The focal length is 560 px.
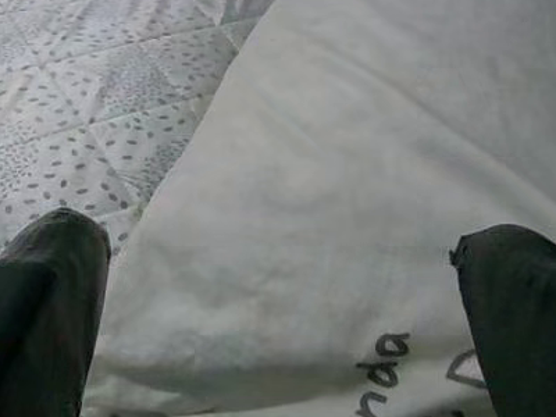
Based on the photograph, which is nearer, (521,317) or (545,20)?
(521,317)

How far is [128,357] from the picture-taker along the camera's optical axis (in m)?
0.317

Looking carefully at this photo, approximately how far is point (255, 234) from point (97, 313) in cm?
20.7

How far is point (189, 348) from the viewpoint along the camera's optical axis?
30.5cm

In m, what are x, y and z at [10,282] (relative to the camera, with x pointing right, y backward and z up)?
(-0.033, -0.068, -0.009)

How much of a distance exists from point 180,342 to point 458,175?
0.559 ft

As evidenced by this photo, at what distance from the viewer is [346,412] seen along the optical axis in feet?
0.962

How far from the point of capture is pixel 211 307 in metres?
0.302

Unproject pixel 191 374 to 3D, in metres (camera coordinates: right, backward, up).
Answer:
(-0.048, -0.310, -0.092)

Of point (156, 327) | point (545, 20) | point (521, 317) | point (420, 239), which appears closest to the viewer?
point (521, 317)

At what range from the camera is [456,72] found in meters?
0.338

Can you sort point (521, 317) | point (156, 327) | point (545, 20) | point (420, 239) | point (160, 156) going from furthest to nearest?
point (160, 156)
point (545, 20)
point (156, 327)
point (420, 239)
point (521, 317)

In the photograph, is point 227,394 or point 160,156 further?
point 160,156

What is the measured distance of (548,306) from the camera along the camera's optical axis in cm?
7.8

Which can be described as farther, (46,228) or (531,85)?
(531,85)

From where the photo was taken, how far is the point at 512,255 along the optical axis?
0.293 feet

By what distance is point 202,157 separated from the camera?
34.5cm

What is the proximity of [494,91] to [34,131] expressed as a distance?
1.230 feet

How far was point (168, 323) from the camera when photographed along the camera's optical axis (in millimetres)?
310

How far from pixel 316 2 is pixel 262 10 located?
27.2 centimetres

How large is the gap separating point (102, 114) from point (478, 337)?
47.5 centimetres

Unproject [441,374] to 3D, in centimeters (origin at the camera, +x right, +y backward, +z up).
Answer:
(7.7, -27.2, -7.9)

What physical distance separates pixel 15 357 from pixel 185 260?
0.253 metres
